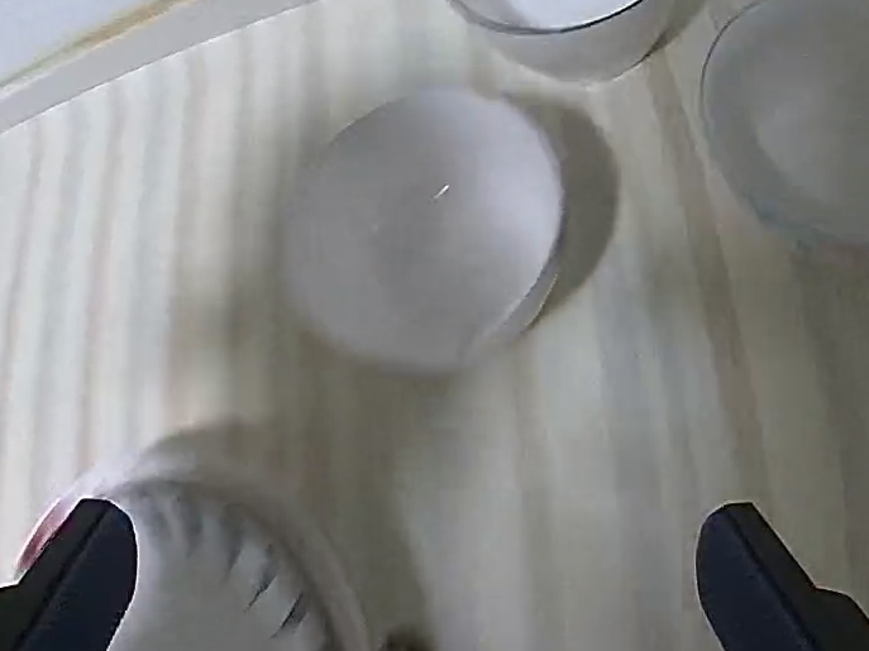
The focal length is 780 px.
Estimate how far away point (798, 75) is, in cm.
29.8
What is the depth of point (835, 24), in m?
0.289
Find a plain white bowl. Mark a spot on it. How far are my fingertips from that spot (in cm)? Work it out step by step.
Where the fingertips would meet: at (426, 510), depth: about 12.9 cm
Plain white bowl: at (421, 228), depth: about 36.8 cm
Ahead = object depth - fingertip depth = 36.8 - 12.9 = 23.9 cm
Right of the fingertips: about 0.0 cm
Down from the fingertips: about -6.8 cm
Distance = sqrt(ahead^2 + right^2 + down^2) = sqrt(23.9^2 + 0.0^2 + (-6.8)^2) = 24.8 cm
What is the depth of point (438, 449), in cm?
33.4
